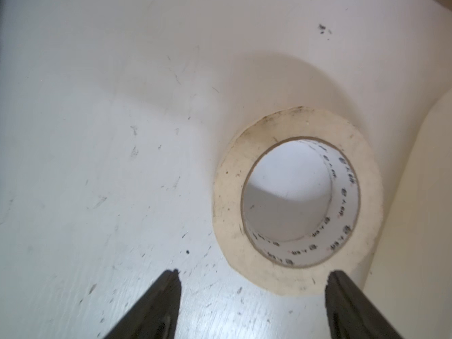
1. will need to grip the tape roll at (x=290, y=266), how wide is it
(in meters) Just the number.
0.113
